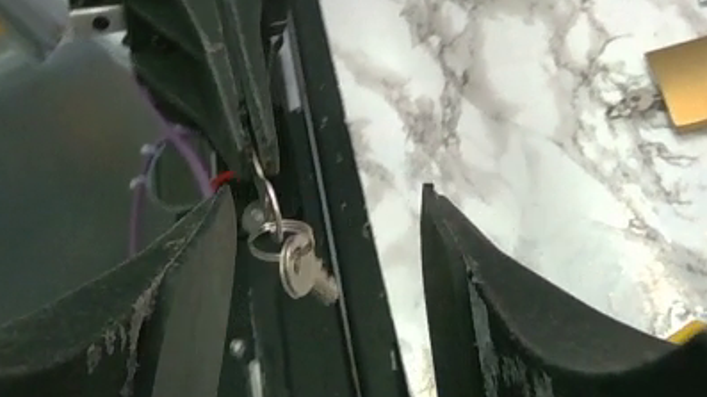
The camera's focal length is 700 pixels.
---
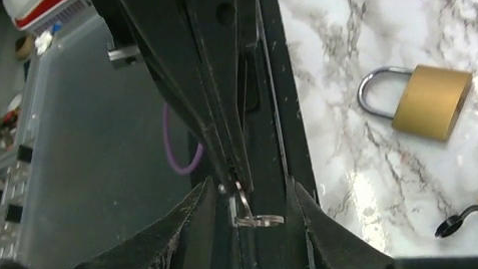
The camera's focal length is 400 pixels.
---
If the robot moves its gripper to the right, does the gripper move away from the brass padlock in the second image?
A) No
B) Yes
A
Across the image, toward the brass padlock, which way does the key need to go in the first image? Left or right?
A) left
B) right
B
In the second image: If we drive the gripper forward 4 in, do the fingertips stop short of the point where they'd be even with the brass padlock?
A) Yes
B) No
A
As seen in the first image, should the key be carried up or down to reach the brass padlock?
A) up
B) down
A
